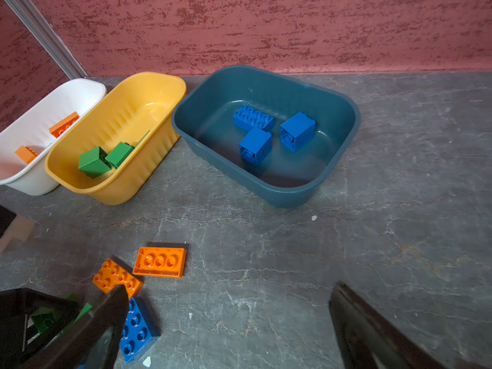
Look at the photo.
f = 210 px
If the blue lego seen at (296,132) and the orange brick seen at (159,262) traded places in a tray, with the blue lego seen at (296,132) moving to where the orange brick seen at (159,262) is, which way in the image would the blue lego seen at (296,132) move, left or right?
left
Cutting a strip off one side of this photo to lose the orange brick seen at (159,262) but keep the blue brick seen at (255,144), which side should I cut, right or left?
left
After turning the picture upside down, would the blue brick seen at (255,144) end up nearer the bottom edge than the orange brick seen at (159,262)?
yes
